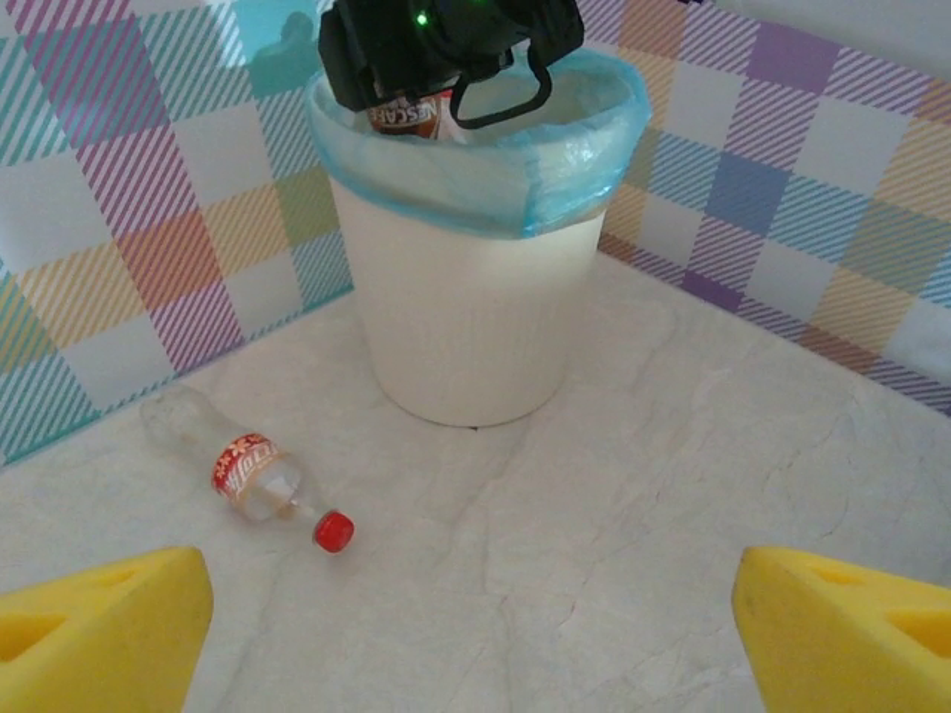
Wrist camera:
With the camera unmoved, the horizontal direction the pink-labelled bottle must move in to be centred is right.
The way the white bin @ (470, 315) must go, vertically in the frame, to land at the pink-labelled bottle is down.
Carrying the white bin @ (470, 315) to the pink-labelled bottle means a horizontal move to the left in the frame.
